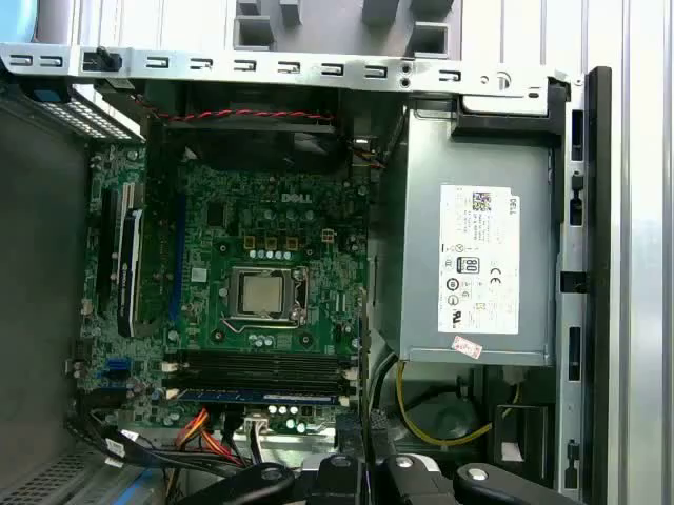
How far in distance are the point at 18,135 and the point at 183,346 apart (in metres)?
0.197

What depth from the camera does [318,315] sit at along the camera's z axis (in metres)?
0.358

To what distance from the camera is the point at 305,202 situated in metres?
0.362

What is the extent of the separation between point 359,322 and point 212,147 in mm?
187

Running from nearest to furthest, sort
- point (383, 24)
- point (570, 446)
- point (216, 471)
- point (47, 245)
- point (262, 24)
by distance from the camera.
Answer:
point (570, 446)
point (216, 471)
point (47, 245)
point (262, 24)
point (383, 24)

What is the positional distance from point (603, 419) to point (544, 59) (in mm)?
327

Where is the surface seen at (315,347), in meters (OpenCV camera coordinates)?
(-0.017, 0.077, 0.357)

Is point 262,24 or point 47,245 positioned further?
point 262,24

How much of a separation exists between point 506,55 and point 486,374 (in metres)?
0.291

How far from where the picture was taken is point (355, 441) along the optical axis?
0.127 metres

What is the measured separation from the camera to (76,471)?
1.014 ft

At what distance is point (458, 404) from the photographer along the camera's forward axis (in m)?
0.365

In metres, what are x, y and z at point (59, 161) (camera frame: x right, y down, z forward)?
(-0.217, -0.075, 0.326)

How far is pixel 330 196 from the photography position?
362 millimetres

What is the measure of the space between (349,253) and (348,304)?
0.044 m

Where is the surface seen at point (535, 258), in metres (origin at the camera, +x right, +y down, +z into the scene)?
(0.106, 0.001, 0.219)

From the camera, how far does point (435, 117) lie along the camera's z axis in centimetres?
22.3

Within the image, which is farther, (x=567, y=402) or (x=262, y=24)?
(x=262, y=24)

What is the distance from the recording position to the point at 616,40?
38.4cm

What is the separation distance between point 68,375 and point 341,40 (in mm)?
375

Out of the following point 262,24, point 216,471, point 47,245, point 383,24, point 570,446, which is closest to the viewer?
point 570,446

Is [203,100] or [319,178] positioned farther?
[319,178]

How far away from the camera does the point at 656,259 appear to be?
0.373 meters
